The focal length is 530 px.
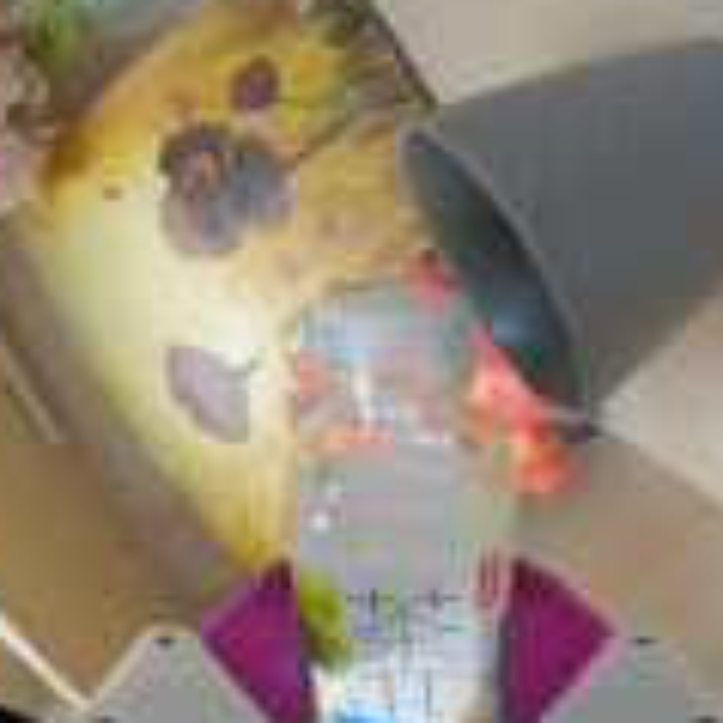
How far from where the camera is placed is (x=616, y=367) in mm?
101

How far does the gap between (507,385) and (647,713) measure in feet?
0.917

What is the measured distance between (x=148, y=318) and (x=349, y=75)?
273 millimetres

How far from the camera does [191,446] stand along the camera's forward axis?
0.495 m

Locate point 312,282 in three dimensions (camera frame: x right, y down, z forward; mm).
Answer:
(-40, -64, 427)

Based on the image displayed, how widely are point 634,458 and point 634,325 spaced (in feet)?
1.144

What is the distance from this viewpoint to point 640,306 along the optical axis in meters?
0.095

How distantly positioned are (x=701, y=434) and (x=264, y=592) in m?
0.278

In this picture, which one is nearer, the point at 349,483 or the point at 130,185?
the point at 349,483

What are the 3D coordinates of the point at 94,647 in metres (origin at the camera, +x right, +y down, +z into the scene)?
(-0.247, 0.259, 0.383)

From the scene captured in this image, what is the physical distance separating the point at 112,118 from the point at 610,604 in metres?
0.545

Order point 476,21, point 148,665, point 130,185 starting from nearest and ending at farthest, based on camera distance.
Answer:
point 148,665 → point 476,21 → point 130,185

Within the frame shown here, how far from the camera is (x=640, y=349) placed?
10.3 centimetres

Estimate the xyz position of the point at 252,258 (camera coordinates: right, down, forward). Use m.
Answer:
(-0.091, -0.085, 0.427)

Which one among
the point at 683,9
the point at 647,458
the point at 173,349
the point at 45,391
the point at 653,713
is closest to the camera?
the point at 653,713

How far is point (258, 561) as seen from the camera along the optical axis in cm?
53.3

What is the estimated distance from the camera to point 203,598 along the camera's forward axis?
578 mm

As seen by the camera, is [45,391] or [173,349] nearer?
[173,349]

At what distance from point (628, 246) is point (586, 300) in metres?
0.015

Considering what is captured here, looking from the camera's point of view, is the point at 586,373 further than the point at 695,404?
No

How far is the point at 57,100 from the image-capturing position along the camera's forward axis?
0.451 m

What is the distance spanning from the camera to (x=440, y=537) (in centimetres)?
10.2

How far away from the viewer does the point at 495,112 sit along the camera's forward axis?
0.100m
